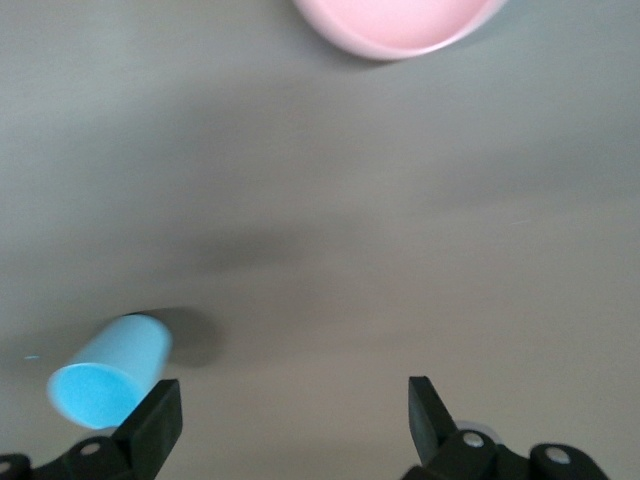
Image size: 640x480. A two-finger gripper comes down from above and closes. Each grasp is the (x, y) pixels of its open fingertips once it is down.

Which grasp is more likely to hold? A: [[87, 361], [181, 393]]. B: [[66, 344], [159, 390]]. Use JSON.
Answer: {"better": "B", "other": "finger_hits_object"}

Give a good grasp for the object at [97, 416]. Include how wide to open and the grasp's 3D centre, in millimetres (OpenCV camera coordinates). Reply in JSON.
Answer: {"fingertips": [[66, 343], [153, 389]], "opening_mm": 84, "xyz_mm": [-187, 111, 340]}

